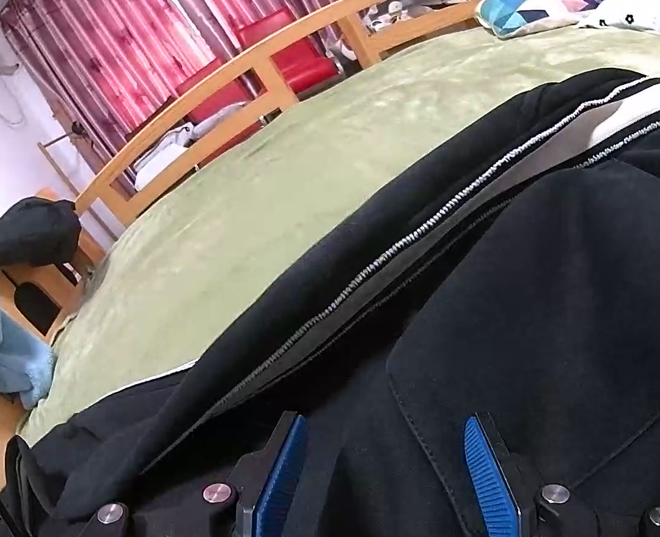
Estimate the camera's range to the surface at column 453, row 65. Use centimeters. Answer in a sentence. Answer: The depth of the surface at column 453, row 65 is 69.2 centimeters.
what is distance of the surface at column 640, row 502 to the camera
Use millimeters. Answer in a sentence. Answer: Seen from the camera, the surface at column 640, row 502 lies at a depth of 70 millimeters.
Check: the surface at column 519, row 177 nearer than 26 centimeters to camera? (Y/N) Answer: Y
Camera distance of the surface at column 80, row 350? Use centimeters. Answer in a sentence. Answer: The estimated depth of the surface at column 80, row 350 from the camera is 67.4 centimeters.
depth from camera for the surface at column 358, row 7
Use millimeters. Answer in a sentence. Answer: The surface at column 358, row 7 appears at a camera distance of 903 millimeters.
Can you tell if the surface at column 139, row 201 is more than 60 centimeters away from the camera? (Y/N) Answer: Y
